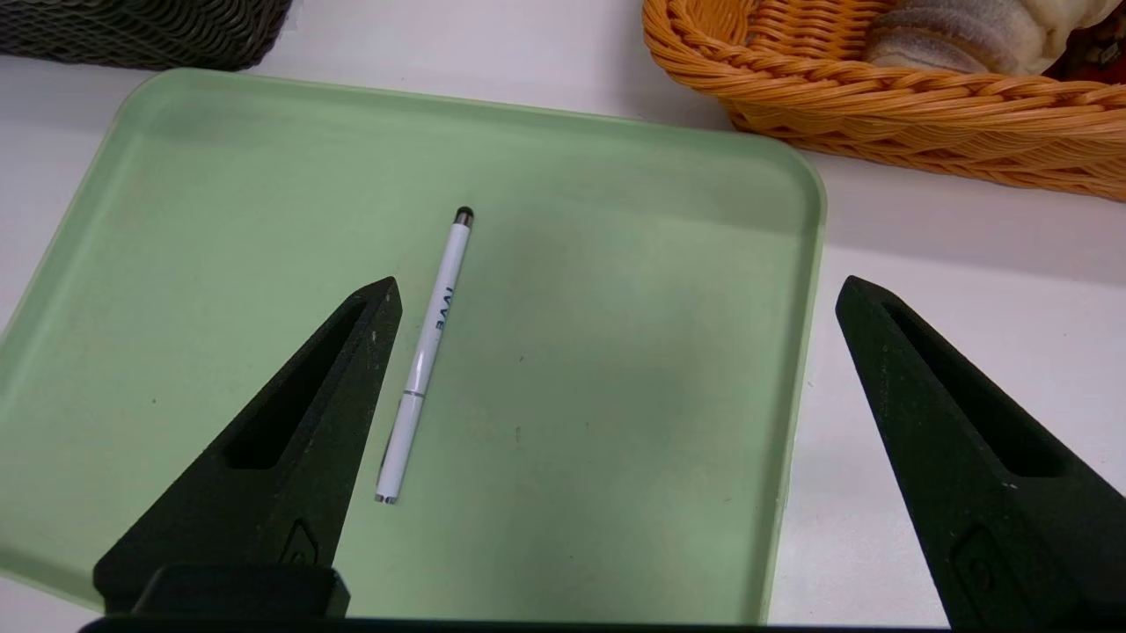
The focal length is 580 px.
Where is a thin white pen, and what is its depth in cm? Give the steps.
Location: (427, 351)
Opposite edges: (384, 502), (464, 207)
Apparent size = √((464 − 384)² + (502 − 207)²) = 306 px
Physical size ≈ 14.1 cm
Depth = focal length × physical size ÷ apparent size = 580 × 14.1 ÷ 306 = 26.7 cm
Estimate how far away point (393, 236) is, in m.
0.29
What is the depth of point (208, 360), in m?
0.28
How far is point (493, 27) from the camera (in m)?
0.34
